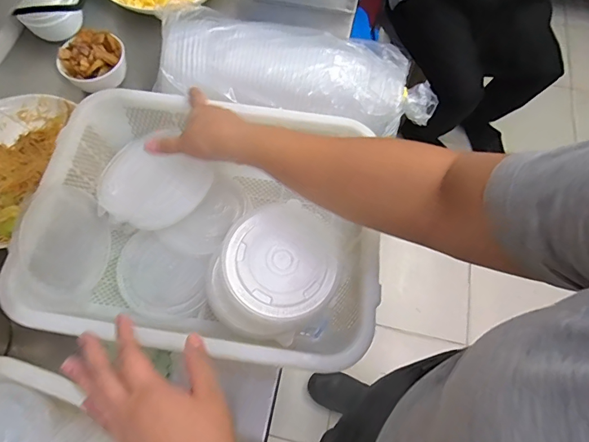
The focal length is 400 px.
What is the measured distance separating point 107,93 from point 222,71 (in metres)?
0.152

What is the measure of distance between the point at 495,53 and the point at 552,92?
0.778 meters

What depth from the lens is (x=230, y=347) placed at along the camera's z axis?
41.0 centimetres

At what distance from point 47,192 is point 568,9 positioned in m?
2.383

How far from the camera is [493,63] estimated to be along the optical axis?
4.137 feet

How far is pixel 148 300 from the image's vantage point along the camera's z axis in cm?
51.6

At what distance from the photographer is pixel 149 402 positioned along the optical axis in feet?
0.925

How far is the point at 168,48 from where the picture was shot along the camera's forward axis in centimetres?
53.2

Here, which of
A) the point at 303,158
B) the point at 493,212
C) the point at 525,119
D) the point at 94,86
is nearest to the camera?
the point at 493,212

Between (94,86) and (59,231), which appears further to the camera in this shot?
(94,86)

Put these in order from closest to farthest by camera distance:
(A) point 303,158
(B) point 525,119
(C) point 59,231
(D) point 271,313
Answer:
(A) point 303,158, (D) point 271,313, (C) point 59,231, (B) point 525,119

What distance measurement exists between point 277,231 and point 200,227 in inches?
5.19

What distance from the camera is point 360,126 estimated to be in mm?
528

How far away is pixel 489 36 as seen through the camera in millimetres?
1198

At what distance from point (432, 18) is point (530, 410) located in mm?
1270

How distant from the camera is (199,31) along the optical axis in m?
0.538

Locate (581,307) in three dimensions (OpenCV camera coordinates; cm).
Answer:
(14.1, 4.3, 20.3)

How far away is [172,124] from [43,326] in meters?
0.301

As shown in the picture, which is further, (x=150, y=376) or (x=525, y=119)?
(x=525, y=119)

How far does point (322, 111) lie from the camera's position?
0.542 m

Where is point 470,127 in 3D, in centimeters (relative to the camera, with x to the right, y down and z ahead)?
(70.3, -37.6, 163.8)

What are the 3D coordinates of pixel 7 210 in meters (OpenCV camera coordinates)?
(-0.381, -0.015, 0.522)

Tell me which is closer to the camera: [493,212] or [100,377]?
[493,212]
